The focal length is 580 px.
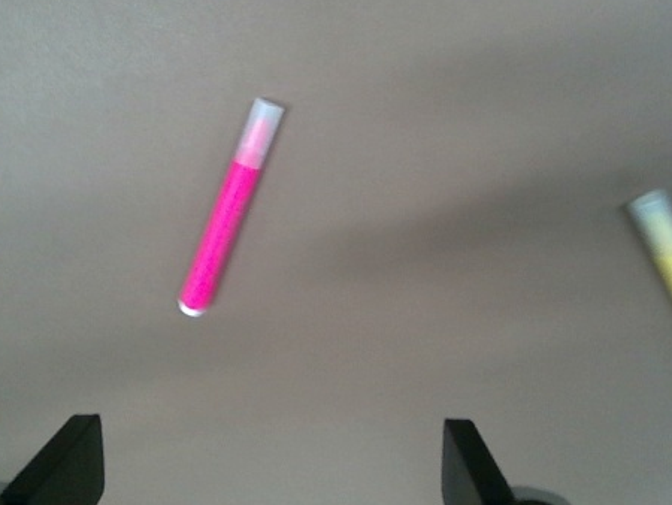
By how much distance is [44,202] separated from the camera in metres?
0.327

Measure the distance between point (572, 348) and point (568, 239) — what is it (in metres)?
0.070

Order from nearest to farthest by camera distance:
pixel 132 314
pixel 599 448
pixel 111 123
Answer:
1. pixel 111 123
2. pixel 132 314
3. pixel 599 448

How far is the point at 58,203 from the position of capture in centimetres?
32.8

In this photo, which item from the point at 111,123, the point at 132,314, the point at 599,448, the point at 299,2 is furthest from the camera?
the point at 599,448

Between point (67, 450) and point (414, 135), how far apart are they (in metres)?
0.236

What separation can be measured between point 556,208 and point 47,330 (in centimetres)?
31.4

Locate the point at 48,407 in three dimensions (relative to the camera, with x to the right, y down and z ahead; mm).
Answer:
(-188, 101, 374)

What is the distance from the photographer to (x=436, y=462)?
0.385m

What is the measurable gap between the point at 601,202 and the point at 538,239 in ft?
0.129

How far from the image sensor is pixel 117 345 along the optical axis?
358 millimetres

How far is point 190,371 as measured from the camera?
0.364 m

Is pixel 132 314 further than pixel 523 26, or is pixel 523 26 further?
pixel 132 314

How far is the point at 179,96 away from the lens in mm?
306

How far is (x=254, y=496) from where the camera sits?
396mm

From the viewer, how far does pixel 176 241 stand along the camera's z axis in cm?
33.5

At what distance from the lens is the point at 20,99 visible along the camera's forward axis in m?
0.307

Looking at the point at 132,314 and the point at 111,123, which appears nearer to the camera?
the point at 111,123

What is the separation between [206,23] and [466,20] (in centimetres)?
13.5

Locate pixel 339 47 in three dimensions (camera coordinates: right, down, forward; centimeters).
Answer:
(0.2, -10.8, 29.7)

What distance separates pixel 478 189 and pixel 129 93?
0.653 feet

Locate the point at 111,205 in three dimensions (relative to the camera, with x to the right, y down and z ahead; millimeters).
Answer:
(-130, -27, 328)

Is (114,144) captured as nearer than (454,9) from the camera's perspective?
No
